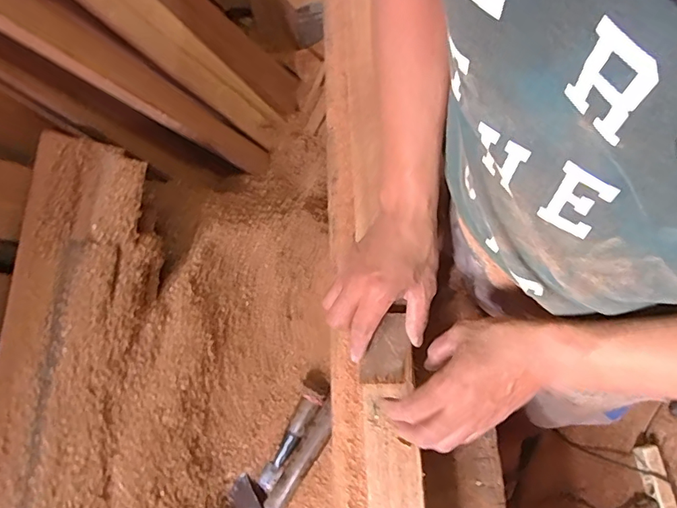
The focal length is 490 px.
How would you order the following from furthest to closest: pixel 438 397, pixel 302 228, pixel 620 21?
pixel 302 228
pixel 438 397
pixel 620 21

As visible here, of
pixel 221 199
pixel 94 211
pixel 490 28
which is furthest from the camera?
pixel 221 199

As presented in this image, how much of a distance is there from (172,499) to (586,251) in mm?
723

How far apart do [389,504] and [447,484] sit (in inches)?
4.74

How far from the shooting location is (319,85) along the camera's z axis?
1515 millimetres

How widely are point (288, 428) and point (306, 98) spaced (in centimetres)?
102.2

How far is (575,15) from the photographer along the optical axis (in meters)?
0.214

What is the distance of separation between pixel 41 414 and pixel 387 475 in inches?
22.06

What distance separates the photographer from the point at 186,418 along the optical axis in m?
0.811

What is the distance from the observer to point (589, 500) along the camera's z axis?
1.116m

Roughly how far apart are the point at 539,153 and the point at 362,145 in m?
0.349

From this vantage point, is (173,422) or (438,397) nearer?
(438,397)

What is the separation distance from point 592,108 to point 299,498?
72.5 cm

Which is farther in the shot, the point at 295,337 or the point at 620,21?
the point at 295,337

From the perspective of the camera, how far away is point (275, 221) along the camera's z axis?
1.028 m

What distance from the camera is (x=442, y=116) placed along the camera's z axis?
1.477ft

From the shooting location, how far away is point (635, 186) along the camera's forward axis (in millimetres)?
251

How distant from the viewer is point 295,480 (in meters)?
0.774

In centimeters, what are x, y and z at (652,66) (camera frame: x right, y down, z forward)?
(13.1, -7.9, 19.7)

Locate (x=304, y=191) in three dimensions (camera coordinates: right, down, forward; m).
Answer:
(-0.078, -0.144, 1.157)

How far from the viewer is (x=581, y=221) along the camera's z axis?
1.027ft

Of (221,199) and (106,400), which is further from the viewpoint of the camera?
(221,199)

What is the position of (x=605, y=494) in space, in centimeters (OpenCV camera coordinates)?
(65.2, 58.6, 111.4)
